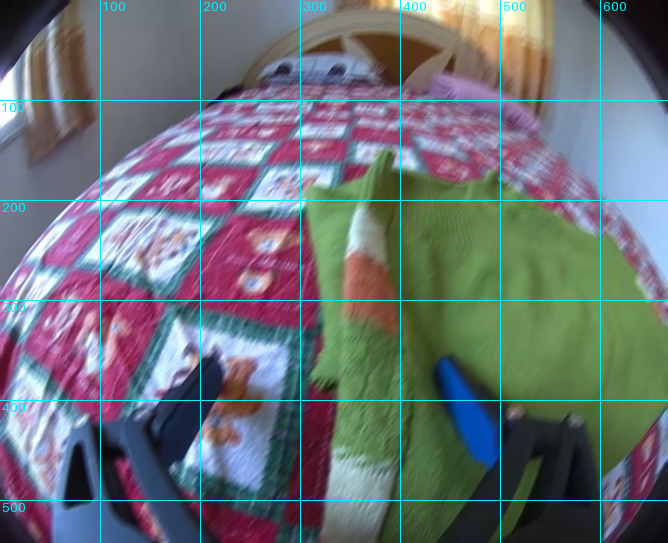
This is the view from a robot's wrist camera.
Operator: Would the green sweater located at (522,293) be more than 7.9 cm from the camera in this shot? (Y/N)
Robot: Y
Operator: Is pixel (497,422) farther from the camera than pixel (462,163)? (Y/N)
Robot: N
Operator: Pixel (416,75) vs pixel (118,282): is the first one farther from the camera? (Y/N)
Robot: Y
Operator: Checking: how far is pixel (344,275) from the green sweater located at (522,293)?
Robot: 12.0 cm
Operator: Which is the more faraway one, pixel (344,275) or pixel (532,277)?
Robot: pixel (532,277)
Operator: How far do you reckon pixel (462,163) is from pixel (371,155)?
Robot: 13.3 cm
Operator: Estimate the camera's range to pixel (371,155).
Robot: 27.3 cm
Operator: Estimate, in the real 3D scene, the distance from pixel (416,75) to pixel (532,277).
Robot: 159.7 cm
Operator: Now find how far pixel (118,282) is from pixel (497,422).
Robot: 23.0 cm
